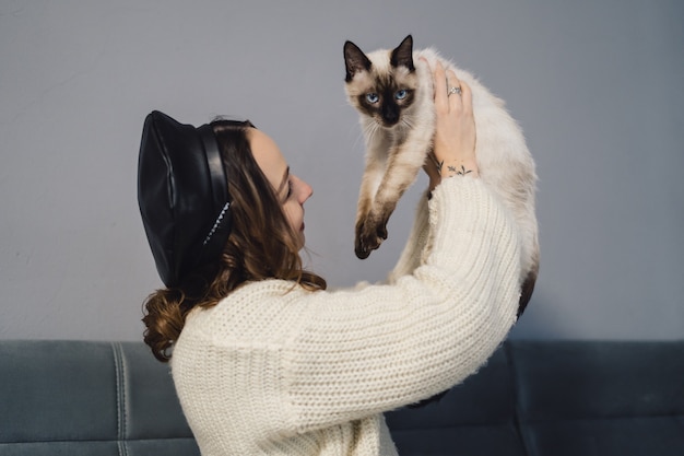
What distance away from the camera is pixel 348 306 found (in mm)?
1012

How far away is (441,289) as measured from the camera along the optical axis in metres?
1.00

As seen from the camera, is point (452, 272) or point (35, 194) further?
point (35, 194)

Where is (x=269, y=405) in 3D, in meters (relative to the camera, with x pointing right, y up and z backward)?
(-0.11, -0.26, -1.00)

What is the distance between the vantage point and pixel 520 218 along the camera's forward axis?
1268 millimetres

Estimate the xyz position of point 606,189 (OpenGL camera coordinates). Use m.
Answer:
(0.97, 0.14, -2.46)

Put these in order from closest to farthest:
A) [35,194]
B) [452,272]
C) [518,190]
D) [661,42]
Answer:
[452,272], [518,190], [35,194], [661,42]

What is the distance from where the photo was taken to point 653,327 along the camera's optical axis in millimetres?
2541

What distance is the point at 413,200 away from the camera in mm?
2146

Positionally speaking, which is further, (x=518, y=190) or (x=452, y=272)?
(x=518, y=190)

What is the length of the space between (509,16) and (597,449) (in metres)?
1.48

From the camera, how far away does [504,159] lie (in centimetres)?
126

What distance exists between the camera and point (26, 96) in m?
1.64

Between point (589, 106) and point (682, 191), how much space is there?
0.52m

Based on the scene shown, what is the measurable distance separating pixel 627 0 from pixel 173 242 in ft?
7.21

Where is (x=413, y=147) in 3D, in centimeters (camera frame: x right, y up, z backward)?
(13, 15, -126)

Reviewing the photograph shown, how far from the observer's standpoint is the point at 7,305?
159cm

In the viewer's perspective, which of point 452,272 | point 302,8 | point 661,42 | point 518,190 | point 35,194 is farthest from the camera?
point 661,42

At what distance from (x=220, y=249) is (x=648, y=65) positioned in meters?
2.11

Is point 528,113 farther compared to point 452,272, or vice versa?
point 528,113

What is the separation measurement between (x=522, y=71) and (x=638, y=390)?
1162 millimetres

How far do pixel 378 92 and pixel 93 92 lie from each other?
802 millimetres

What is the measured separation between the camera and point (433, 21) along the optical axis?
2207mm
